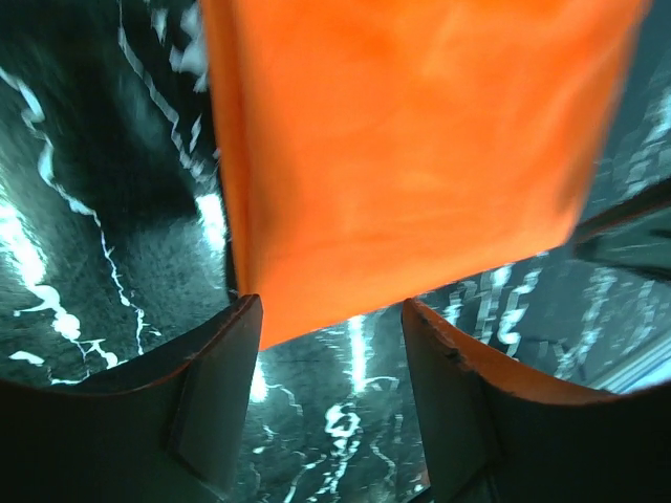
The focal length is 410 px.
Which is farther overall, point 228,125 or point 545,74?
point 545,74

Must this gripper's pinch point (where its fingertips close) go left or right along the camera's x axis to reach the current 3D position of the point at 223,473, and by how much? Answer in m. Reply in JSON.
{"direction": "left", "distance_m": 0.027}

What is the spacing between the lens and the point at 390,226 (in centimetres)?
19.7

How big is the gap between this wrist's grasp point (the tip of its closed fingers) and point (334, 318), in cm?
5.7

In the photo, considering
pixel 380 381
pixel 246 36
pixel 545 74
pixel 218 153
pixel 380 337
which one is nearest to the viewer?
pixel 246 36

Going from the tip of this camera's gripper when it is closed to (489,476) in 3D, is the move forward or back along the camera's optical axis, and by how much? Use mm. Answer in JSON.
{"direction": "back", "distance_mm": 79}

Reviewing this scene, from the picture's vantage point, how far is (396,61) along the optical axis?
167 mm

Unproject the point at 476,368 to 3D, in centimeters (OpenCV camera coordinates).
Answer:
(2.9, 2.3, 8.4)

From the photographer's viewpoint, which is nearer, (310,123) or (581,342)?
(310,123)

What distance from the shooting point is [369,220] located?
18.9cm

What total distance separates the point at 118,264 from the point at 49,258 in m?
0.023

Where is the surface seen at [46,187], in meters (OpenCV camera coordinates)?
(-0.100, -0.024, 0.139)

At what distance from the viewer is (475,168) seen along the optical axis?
21.6 cm

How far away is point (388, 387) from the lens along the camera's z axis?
0.303m

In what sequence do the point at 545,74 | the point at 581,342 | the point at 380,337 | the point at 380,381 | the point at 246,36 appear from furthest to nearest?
1. the point at 581,342
2. the point at 380,381
3. the point at 380,337
4. the point at 545,74
5. the point at 246,36

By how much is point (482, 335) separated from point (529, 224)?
0.118 metres

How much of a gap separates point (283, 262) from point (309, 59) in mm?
82

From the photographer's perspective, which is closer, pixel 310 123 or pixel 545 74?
pixel 310 123

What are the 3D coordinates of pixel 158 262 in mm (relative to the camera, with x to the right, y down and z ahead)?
(-75, 3, 171)

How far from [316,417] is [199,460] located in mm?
202

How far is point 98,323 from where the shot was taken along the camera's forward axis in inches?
6.71

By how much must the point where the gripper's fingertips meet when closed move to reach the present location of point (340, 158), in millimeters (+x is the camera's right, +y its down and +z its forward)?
(3, -61, 26)

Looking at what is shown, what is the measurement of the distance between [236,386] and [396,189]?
121 mm

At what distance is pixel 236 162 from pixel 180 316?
0.077 metres

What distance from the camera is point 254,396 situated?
0.777 ft

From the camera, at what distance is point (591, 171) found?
30.2 centimetres

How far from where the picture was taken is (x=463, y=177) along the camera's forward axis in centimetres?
21.5
